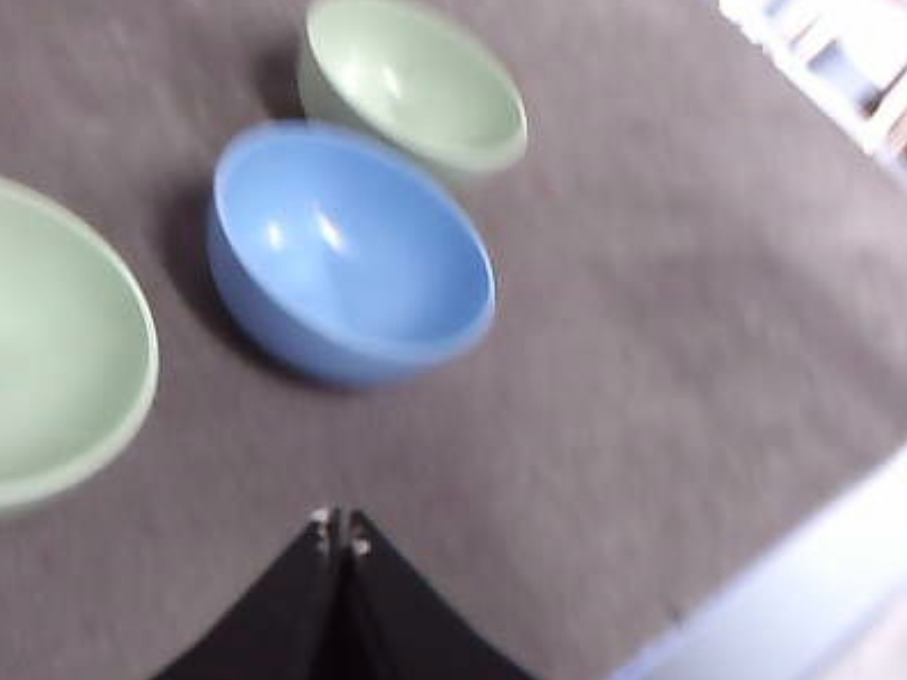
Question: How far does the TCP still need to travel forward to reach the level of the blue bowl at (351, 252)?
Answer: 39.3cm

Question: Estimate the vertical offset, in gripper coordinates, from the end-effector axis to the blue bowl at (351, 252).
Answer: down: 7.2cm

